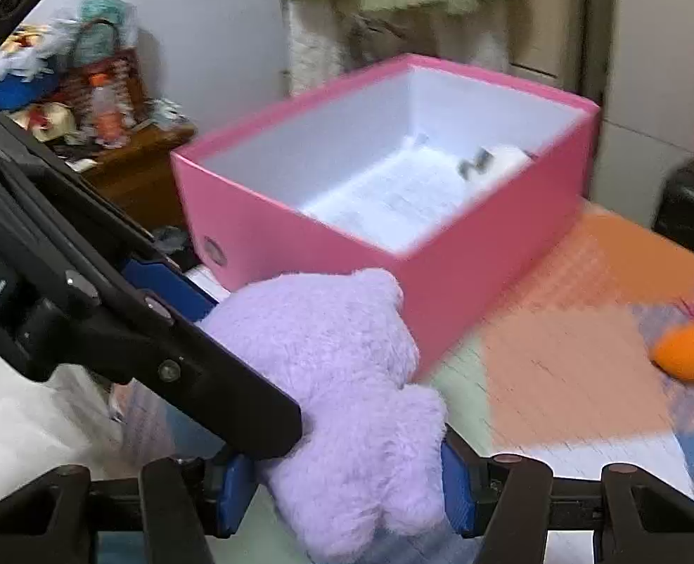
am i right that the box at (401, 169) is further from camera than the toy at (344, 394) Yes.
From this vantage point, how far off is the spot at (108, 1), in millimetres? Roughly 1060 mm from the viewpoint.
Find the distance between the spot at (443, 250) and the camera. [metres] The camera is 0.27 m from the spot at (443, 250).
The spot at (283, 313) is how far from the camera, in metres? That's 0.14 m.
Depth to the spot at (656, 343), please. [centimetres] 32 cm, roughly.
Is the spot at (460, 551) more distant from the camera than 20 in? No.
